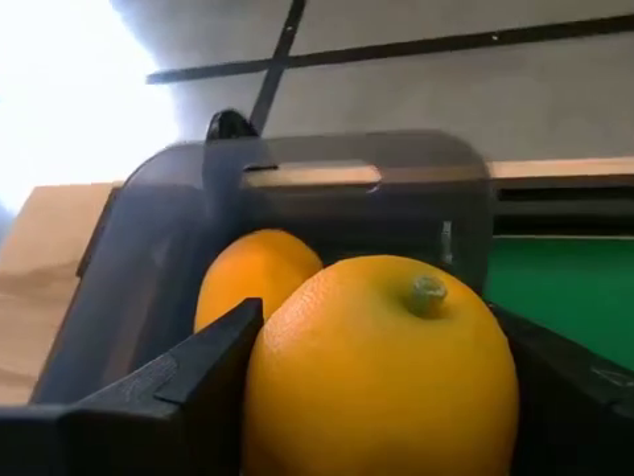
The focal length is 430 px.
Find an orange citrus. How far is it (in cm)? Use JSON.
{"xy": [383, 364], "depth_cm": 6.9}
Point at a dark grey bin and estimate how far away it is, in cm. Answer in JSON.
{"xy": [297, 225], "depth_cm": 20.2}
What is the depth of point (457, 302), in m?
0.082
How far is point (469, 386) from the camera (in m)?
0.069
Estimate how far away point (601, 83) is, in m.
1.151
